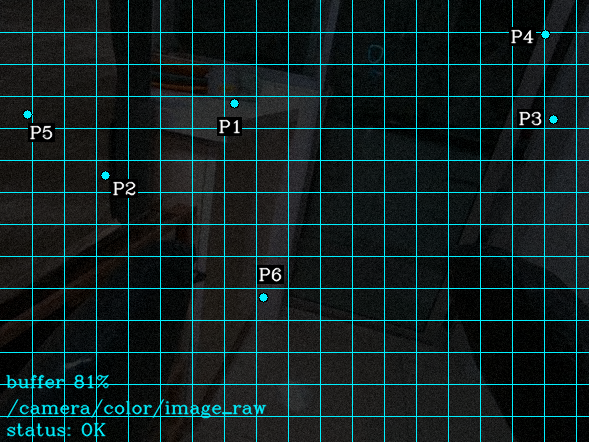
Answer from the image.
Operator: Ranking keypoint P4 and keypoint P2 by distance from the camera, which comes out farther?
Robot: keypoint P4
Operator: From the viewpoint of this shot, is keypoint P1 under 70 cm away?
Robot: no
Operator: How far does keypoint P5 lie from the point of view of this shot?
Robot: 30.7 cm
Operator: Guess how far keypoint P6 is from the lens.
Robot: 124.3 cm
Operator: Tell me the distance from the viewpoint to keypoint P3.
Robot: 102.2 cm
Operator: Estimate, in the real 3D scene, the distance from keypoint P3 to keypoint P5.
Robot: 118.9 cm
